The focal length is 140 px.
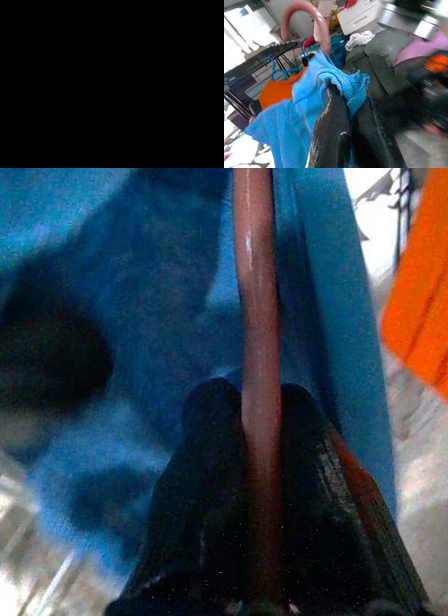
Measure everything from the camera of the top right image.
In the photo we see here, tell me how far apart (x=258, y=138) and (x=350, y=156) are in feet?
0.648

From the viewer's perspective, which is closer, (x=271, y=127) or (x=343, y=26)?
(x=271, y=127)

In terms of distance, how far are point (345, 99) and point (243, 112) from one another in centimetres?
122.7

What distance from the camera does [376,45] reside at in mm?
940

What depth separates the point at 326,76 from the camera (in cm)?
8.7

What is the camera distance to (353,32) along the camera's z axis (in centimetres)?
111.9

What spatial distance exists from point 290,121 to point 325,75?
0.094 m

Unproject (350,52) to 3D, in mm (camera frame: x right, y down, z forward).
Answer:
(101, -248, 1111)

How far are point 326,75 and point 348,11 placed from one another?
44.10 inches

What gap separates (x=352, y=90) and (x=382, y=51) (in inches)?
35.64

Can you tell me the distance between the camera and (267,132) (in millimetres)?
192

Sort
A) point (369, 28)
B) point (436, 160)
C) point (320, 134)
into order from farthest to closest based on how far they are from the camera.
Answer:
point (369, 28) → point (436, 160) → point (320, 134)

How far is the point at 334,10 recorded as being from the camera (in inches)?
50.04

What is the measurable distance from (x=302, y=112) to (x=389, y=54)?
87.1 centimetres

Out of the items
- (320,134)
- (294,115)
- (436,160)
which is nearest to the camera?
(320,134)

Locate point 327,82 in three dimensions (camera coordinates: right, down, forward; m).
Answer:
(-0.006, -0.001, 0.087)

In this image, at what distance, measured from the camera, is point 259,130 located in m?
0.204

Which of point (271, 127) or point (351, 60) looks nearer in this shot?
point (271, 127)

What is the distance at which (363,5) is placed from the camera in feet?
3.249

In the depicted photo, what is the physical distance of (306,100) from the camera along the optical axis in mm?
129

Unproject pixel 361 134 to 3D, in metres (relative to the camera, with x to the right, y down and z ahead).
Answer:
(0.010, 0.022, 0.061)

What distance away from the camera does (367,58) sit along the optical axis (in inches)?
40.86
